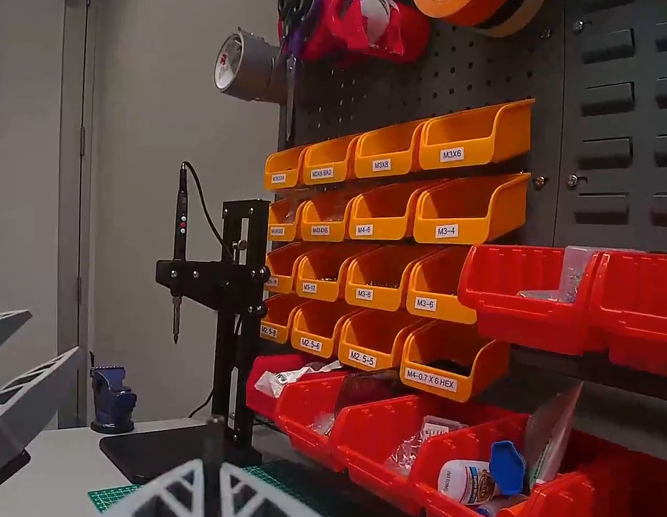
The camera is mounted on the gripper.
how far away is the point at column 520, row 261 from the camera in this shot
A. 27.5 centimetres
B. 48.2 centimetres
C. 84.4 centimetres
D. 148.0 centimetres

B. 48.2 centimetres

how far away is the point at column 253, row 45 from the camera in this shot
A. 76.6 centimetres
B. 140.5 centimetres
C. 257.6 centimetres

A. 76.6 centimetres

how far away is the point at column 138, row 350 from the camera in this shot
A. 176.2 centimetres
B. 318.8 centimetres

A. 176.2 centimetres

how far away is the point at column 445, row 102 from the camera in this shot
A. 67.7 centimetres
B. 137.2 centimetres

A. 67.7 centimetres

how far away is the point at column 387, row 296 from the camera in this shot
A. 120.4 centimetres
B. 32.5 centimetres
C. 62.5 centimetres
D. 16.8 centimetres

C. 62.5 centimetres

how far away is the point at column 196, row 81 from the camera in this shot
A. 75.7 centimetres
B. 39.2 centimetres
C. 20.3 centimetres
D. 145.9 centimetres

D. 145.9 centimetres

